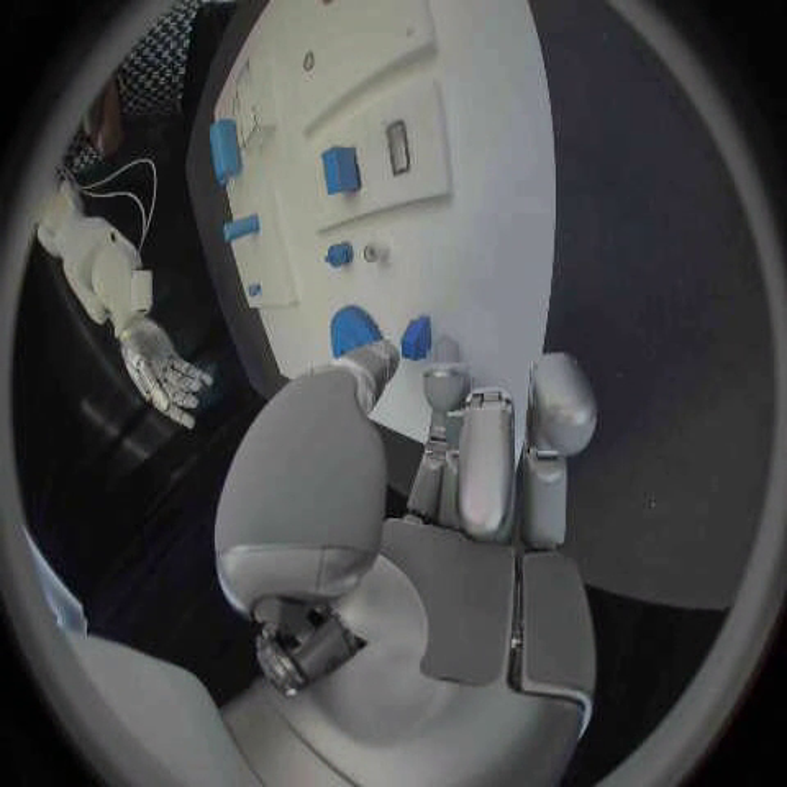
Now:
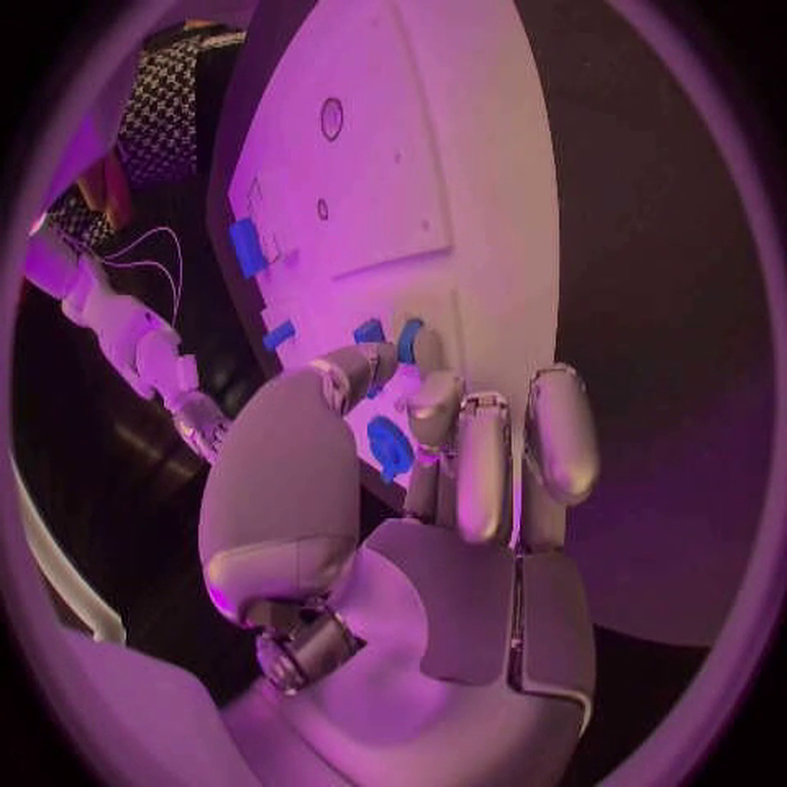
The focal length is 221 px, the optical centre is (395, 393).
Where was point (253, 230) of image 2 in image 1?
[233, 128]
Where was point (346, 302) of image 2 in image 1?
[319, 152]
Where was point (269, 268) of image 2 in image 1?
[243, 161]
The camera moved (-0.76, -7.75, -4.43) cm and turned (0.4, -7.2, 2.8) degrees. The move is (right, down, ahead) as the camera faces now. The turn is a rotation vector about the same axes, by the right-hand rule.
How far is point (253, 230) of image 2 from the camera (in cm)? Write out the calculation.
In image 1: (233, 128)
Lens distortion: too large to triangulate
Depth ≈ 20.5 cm
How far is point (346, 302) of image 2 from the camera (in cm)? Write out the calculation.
In image 1: (319, 152)
Lens distortion: too large to triangulate
Depth ≈ 16.9 cm
